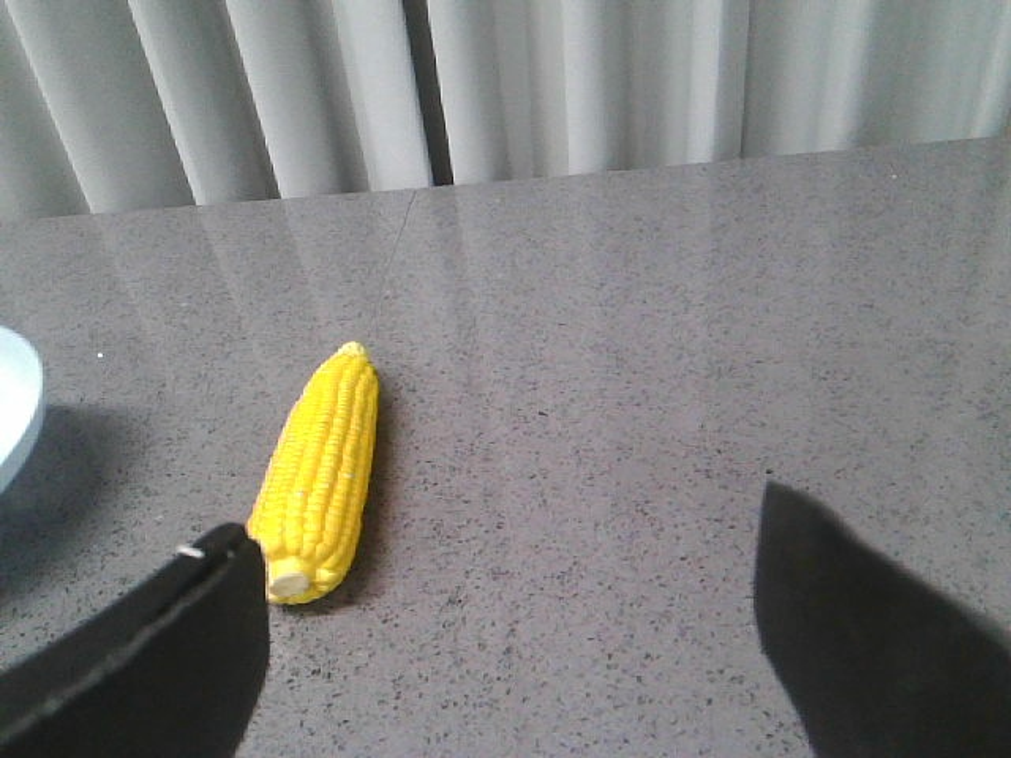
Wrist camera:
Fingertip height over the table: 7.4 inches.
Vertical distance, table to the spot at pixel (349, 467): 1.5 inches.
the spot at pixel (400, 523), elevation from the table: 0.0 inches.
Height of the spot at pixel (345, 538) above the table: 1.2 inches.
